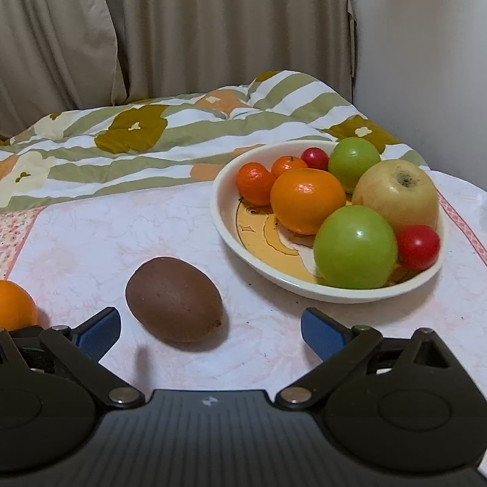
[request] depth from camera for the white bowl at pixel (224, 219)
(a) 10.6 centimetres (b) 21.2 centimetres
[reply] b
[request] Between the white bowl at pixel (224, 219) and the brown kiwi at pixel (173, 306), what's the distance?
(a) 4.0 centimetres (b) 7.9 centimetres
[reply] b
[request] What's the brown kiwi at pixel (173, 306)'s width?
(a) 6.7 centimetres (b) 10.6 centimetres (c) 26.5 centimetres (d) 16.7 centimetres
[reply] a
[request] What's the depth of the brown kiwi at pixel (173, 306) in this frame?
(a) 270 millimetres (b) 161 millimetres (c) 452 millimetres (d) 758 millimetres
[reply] b
